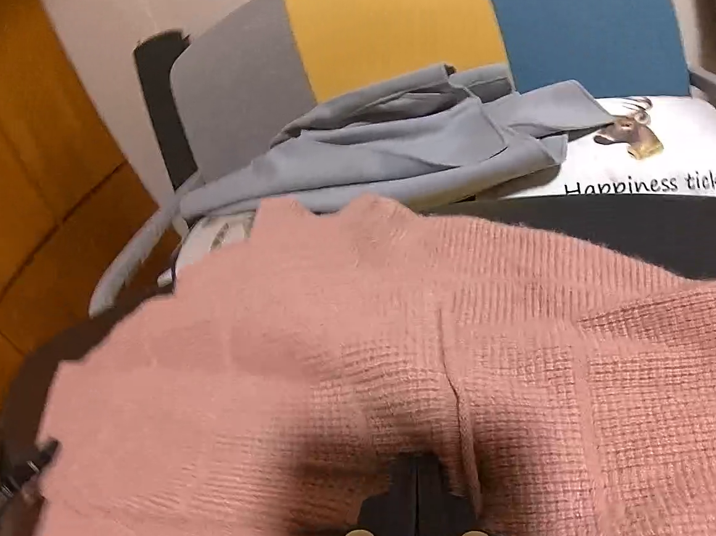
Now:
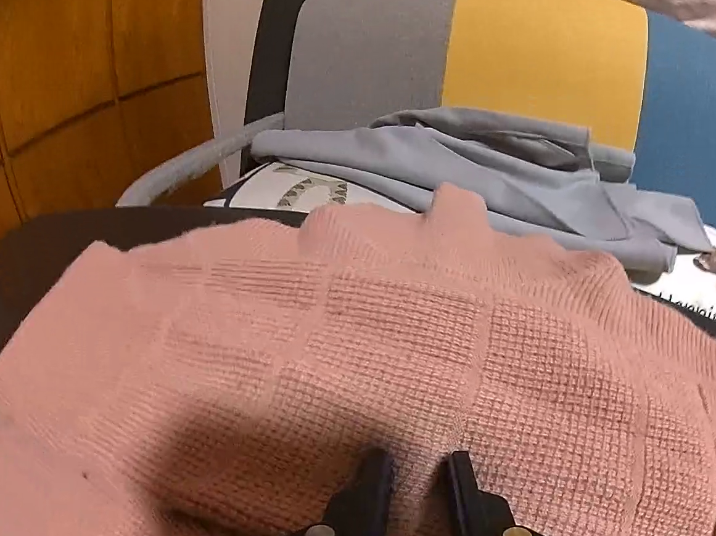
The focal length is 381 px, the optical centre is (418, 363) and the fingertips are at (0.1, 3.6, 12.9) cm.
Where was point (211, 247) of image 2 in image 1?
[140, 330]
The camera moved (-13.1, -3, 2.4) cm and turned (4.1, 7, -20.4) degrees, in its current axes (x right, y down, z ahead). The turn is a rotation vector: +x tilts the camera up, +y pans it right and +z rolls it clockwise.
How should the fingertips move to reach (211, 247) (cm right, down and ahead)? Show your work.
Same point in image 1: (140, 330)
Lens distortion: too large to triangulate
Depth by eye ≈ 20.0 cm
Right of the camera ≈ -12.6 cm
Down from the camera ≈ -7.1 cm
From the fingertips = (right, down, depth) - fingertips = (-12.6, -7.1, 20.0) - (0.1, 3.6, 12.9) = (-12.7, -10.7, 7.1) cm
Is that point where the fingertips would close? no
